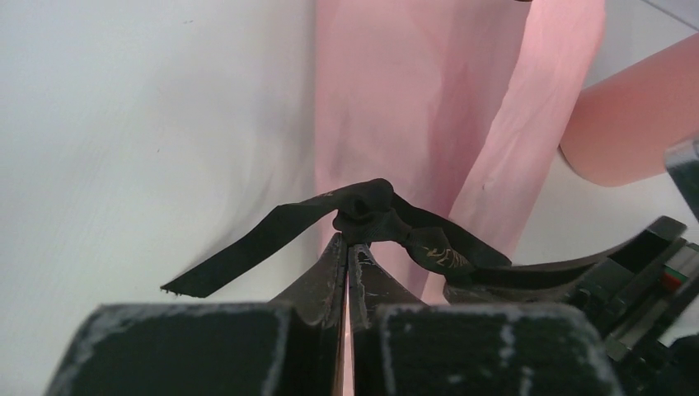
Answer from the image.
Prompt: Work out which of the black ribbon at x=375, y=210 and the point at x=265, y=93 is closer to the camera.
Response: It's the black ribbon at x=375, y=210.

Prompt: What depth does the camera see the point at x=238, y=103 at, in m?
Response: It's 0.32 m away.

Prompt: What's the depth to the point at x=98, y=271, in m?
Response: Close to 0.26 m.

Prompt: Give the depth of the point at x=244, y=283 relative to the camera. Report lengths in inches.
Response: Looks like 11 in.

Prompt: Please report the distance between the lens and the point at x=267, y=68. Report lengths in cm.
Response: Estimated at 33 cm.

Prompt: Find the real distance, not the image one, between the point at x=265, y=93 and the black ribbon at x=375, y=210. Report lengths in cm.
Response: Approximately 22 cm.

